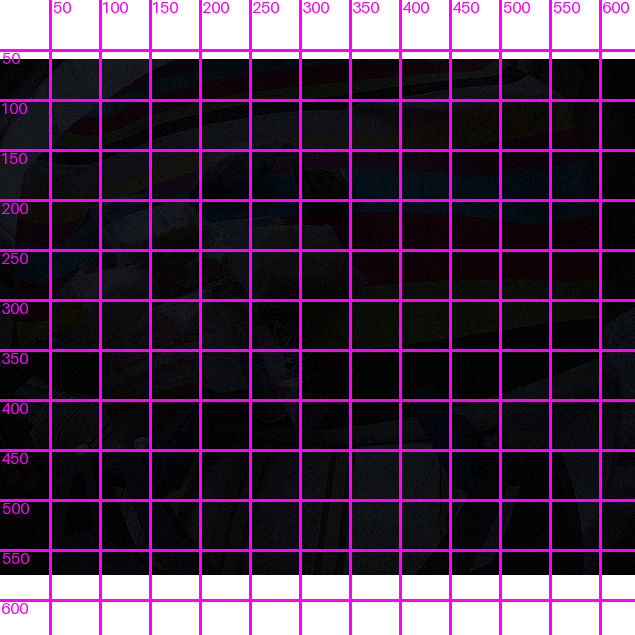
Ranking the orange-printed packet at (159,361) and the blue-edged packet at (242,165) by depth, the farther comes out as the blue-edged packet.
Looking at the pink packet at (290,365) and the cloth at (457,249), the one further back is the cloth.
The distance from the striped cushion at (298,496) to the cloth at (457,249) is 182 millimetres.
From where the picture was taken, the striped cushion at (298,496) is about 99 millimetres away.
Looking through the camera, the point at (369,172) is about 178 millimetres away.
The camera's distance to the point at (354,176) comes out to 177 millimetres.
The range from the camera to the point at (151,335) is 85 millimetres.
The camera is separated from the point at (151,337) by 84 millimetres.
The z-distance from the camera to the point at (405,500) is 94 millimetres.
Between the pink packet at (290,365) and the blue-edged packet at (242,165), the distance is 154 millimetres.
